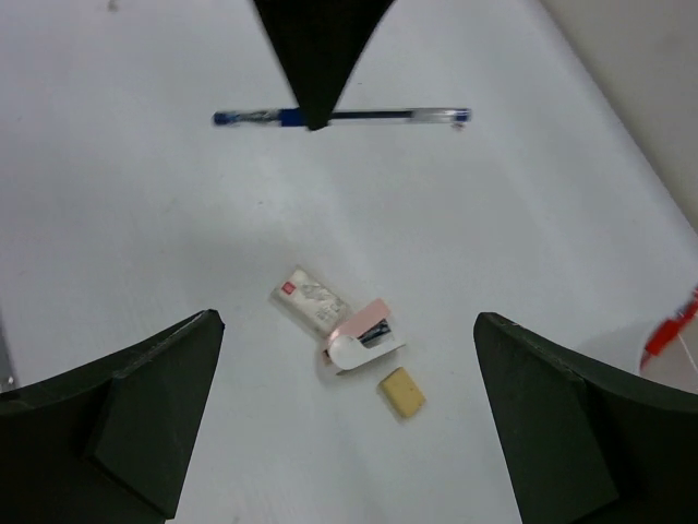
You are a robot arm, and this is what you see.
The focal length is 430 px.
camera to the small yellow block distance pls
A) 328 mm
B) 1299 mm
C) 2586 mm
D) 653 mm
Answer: A)
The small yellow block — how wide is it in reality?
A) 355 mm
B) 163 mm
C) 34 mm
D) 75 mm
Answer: C)
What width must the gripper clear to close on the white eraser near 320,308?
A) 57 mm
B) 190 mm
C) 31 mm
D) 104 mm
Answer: C)
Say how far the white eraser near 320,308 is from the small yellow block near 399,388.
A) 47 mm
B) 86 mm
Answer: B)
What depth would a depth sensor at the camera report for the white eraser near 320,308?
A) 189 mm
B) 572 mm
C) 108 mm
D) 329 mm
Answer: D)
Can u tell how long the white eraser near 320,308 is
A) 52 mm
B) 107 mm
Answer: A)
